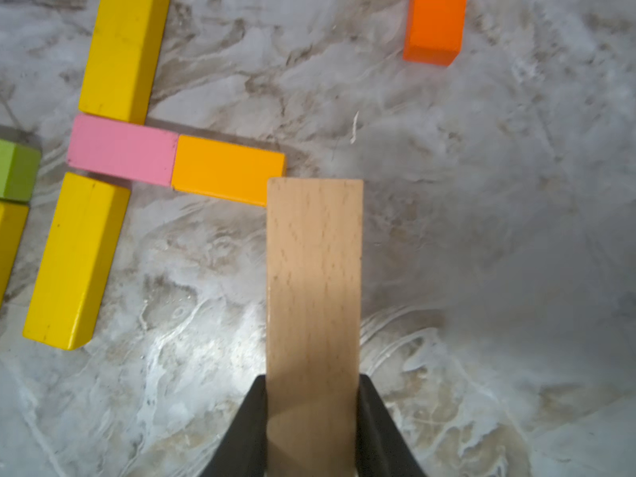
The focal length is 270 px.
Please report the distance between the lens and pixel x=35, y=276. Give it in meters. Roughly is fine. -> ~0.16 meters.
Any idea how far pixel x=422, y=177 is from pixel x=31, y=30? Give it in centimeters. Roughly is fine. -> ~25 centimeters.
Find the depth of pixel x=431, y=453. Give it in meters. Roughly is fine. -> ~0.16 meters.
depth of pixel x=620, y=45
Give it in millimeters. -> ~164 millimeters.
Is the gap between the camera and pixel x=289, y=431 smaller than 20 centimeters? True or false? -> True.
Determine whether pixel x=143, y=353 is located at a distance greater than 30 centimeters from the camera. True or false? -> False.
